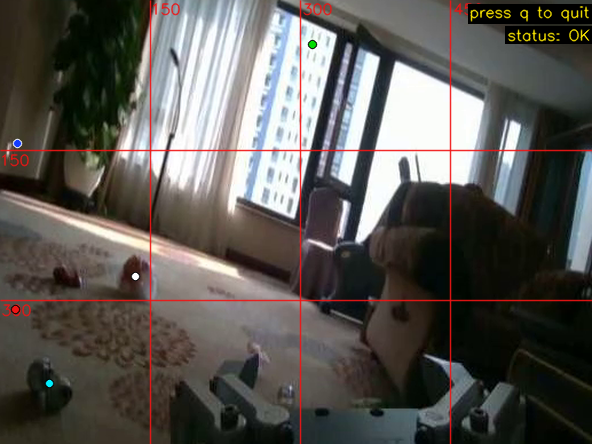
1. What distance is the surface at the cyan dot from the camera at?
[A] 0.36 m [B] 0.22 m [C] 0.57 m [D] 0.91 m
D
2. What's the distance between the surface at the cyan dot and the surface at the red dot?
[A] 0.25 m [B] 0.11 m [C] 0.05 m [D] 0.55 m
D
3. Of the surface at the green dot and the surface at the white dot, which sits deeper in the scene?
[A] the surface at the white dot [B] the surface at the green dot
B
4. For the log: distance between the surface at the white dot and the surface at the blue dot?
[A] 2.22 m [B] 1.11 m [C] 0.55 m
A
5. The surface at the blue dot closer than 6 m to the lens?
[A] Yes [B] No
A
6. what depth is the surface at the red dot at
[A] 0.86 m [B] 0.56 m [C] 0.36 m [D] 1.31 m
D
